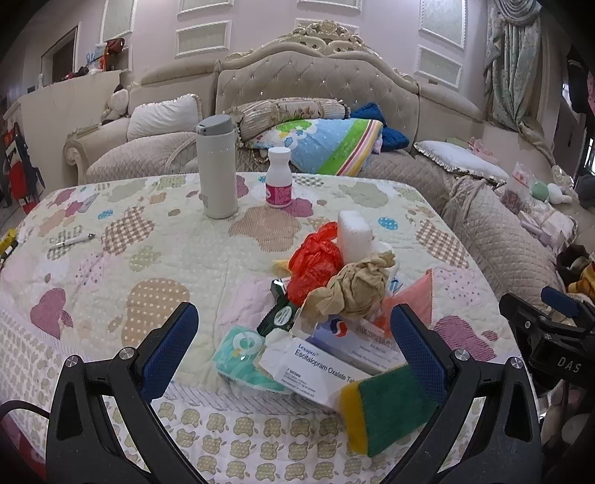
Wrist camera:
Need to know the nearer one: the green-yellow sponge seen at [383, 406] or the quilted table seen at [112, 268].
1. the quilted table
2. the green-yellow sponge
2
Need to know the nearer one: the white pill bottle seen at [279, 177] or the medicine box seen at [316, 367].
1. the medicine box
2. the white pill bottle
1
Need to know the nearer one: the white flask seen at [216, 168] or the white foam block seen at [354, 233].
1. the white flask
2. the white foam block
2
Need to know the nearer one: the teal tissue pack seen at [242, 354] or the red plastic bag seen at [314, 261].
1. the teal tissue pack
2. the red plastic bag
1
Need to know the nearer one: the folded blanket seen at [331, 143] or the surface at [148, 258].
1. the surface at [148, 258]
2. the folded blanket seen at [331, 143]
1
